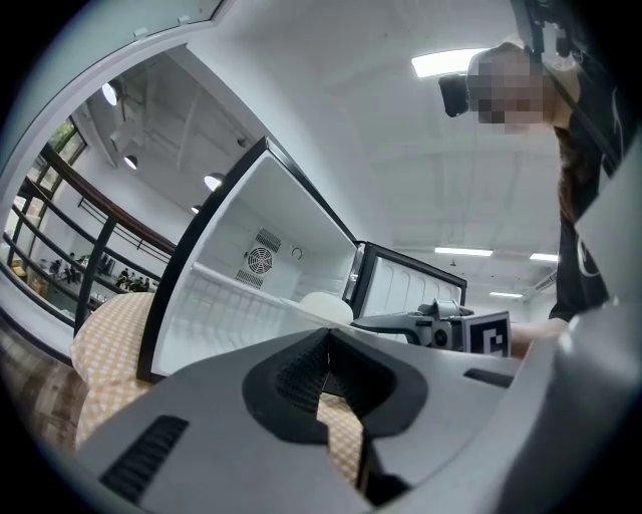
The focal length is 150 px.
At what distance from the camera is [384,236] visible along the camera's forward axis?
383.0cm

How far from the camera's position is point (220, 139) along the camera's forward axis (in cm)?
201.5

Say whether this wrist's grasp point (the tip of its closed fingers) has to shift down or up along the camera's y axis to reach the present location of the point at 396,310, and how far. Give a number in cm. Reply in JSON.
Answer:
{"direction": "down", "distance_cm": 10.8}

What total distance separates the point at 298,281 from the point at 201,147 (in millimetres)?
3433

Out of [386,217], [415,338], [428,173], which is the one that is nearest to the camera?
[415,338]

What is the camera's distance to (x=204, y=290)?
0.34 metres

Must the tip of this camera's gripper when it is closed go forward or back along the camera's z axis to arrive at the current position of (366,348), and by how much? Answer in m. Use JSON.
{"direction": "back", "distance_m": 0.030}

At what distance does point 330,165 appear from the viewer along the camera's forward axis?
6.176ft

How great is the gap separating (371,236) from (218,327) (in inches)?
124.79

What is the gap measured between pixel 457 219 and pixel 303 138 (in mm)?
3571

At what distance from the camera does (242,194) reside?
0.38m

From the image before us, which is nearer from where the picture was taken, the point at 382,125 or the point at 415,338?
the point at 415,338

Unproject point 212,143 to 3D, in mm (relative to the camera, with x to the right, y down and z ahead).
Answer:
(-2107, -2154, 2087)

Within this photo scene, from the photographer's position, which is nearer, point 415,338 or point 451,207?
point 415,338

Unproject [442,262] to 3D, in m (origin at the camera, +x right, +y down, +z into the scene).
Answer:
(3.744, 0.188, 4.041)

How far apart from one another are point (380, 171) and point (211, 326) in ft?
10.68

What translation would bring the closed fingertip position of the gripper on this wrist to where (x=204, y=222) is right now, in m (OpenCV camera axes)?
(-0.179, -0.103, 0.072)

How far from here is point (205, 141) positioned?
2.04 metres

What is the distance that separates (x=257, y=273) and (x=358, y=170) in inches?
104.73

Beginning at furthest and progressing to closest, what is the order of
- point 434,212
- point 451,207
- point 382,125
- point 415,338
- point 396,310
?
point 434,212 → point 451,207 → point 382,125 → point 396,310 → point 415,338

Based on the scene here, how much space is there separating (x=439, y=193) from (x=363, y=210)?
1.65 m

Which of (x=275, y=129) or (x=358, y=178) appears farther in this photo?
(x=358, y=178)

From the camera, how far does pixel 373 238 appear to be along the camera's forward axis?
325.1cm

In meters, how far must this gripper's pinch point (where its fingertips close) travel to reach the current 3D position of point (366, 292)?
0.34

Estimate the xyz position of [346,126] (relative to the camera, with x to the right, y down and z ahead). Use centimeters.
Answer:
(38.0, -212.8, 202.9)

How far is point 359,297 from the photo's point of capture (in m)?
0.41

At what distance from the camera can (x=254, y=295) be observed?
454mm
